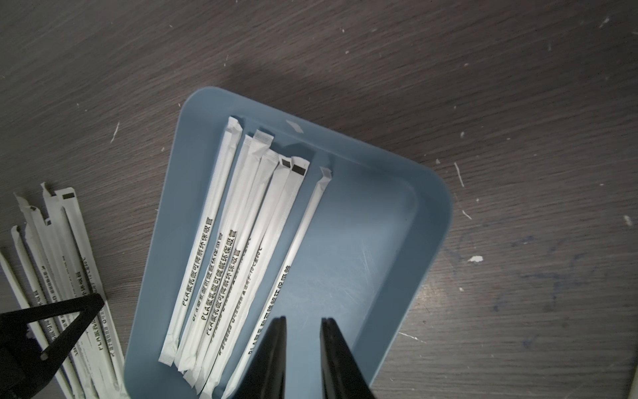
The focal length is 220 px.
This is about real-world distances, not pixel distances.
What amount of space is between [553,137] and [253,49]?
0.698 feet

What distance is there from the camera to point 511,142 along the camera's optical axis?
0.141 meters

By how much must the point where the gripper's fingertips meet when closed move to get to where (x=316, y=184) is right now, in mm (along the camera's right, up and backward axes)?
(4, 62, -72)

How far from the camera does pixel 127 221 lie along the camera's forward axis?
24.1 centimetres

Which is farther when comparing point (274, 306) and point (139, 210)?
point (139, 210)

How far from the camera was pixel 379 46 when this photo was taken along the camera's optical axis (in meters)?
0.155

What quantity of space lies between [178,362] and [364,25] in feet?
1.042

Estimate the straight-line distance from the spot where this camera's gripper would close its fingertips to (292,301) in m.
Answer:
0.103

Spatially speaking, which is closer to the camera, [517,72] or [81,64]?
[517,72]

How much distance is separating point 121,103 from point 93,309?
0.658 ft

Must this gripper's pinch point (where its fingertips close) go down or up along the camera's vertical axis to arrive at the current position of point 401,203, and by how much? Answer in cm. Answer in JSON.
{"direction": "up", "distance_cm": 4.9}

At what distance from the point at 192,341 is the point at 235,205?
137 millimetres

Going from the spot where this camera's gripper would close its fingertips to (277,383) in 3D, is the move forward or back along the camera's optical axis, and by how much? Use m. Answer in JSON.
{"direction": "back", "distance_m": 0.020}

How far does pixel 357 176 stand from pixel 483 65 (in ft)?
0.330

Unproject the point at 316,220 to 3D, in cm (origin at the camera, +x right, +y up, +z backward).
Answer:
(0.5, -1.5, -17.8)

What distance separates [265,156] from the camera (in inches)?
6.94

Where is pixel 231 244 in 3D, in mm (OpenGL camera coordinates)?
(-69, -36, -195)

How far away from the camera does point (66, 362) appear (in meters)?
0.285

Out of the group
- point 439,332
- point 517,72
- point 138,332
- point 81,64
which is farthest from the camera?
point 81,64

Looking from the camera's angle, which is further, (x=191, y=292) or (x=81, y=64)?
(x=81, y=64)

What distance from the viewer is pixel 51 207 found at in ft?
0.889

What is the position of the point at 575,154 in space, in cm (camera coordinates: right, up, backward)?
(15.8, 2.6, -13.3)

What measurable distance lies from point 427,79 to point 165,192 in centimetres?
19.9

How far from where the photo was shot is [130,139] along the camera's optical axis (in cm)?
22.6

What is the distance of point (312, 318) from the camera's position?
0.622ft

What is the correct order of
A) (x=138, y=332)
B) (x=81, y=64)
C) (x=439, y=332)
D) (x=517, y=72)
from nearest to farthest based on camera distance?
(x=517, y=72) < (x=439, y=332) < (x=138, y=332) < (x=81, y=64)

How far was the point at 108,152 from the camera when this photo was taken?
0.774 feet
